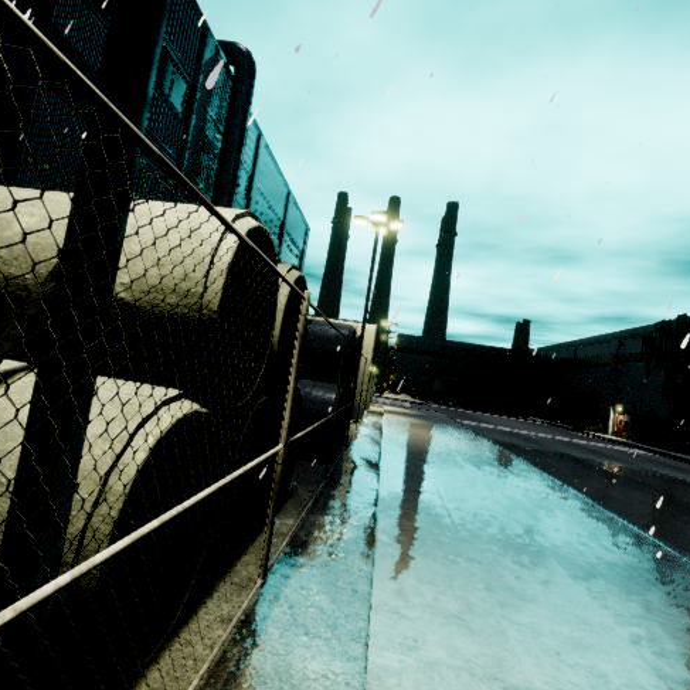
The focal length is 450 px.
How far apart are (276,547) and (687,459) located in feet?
121

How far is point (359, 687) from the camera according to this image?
3.59 meters

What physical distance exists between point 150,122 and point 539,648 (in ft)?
55.7

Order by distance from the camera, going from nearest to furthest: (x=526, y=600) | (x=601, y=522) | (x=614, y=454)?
(x=526, y=600)
(x=601, y=522)
(x=614, y=454)

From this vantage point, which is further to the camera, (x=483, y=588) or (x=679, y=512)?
(x=679, y=512)

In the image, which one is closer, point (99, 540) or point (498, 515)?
point (99, 540)

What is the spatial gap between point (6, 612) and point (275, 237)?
32.5 meters

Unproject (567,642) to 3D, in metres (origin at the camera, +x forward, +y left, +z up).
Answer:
(4.54, -2.05, -2.77)

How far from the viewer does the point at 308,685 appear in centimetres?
347

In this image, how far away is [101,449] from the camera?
265 centimetres

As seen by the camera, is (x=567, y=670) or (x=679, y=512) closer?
(x=567, y=670)

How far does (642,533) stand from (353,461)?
20.7 feet

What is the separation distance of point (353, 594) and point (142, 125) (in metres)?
4.89

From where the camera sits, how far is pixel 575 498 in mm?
11865

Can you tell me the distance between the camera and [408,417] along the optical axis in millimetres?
29689

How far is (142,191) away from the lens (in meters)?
14.9

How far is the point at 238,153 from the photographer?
19.1m

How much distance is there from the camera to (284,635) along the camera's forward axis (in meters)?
4.00

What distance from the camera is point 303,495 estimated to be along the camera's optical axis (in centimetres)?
835

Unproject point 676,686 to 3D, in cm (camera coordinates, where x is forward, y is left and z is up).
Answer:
(416, -276, -285)

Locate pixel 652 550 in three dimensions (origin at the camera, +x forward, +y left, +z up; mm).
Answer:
(8294, -5172, -3464)

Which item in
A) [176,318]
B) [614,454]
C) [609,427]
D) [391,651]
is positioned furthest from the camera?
[609,427]

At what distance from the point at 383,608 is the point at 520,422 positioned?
51.6 meters
